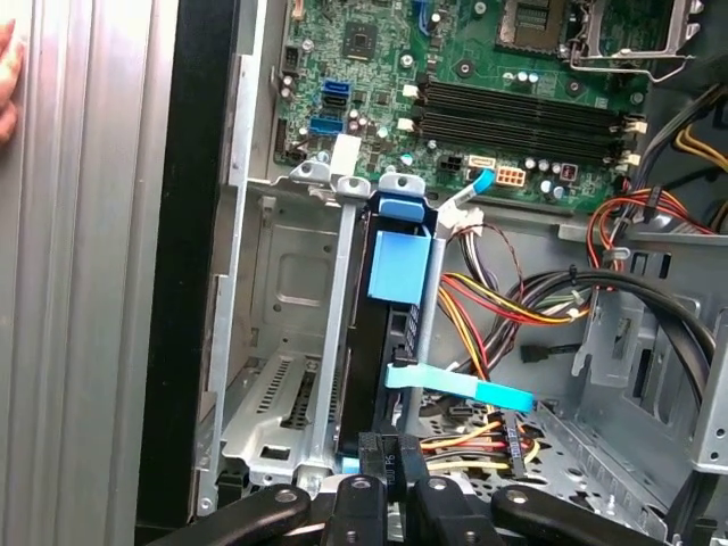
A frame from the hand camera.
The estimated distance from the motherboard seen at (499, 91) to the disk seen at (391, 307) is 19.5 centimeters.
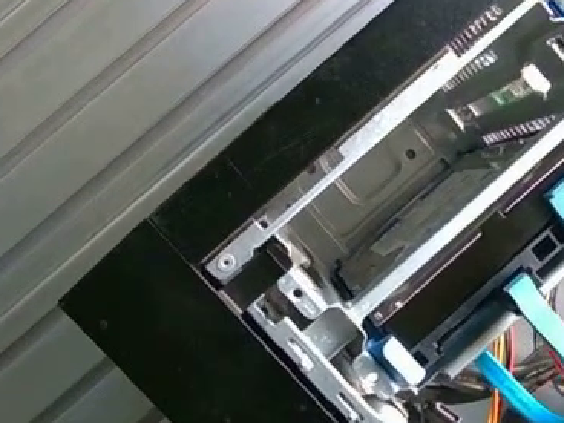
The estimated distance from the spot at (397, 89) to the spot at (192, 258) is 7.5 centimeters.
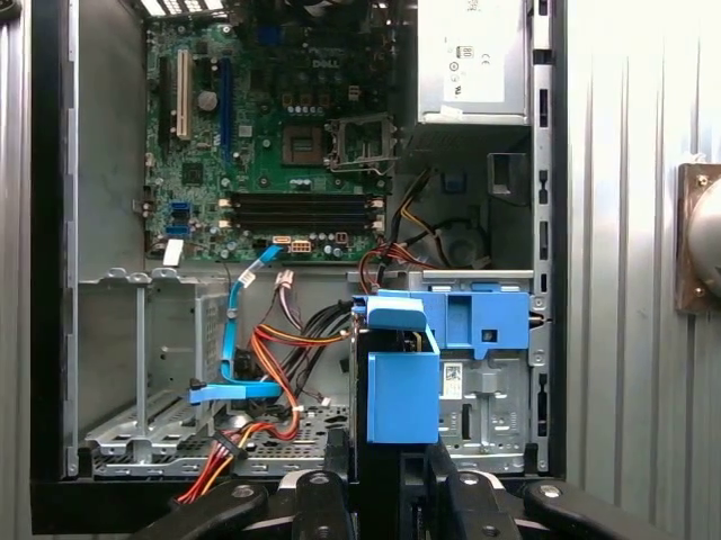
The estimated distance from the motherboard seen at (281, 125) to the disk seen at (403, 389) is 39.0 centimeters.
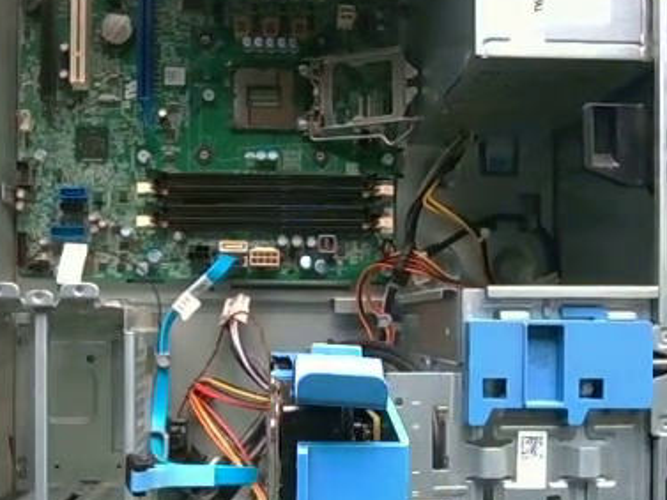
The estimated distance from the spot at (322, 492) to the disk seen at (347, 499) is 0.5 centimeters.
